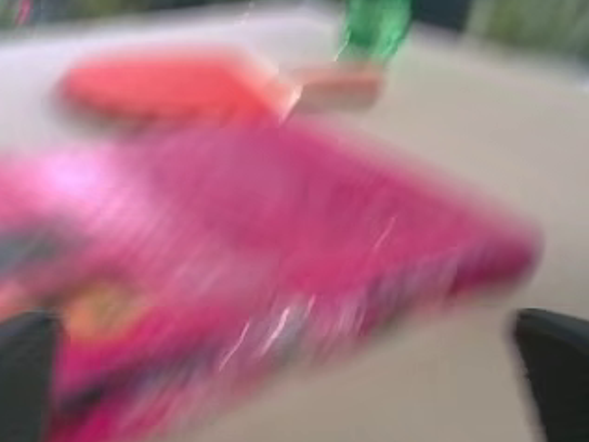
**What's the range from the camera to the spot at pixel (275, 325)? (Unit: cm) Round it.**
Approx. 19 cm

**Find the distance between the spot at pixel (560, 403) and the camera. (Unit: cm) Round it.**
Approx. 9 cm

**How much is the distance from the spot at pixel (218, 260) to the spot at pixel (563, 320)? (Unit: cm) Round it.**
Approx. 13 cm

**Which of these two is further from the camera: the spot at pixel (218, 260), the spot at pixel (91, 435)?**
The spot at pixel (218, 260)

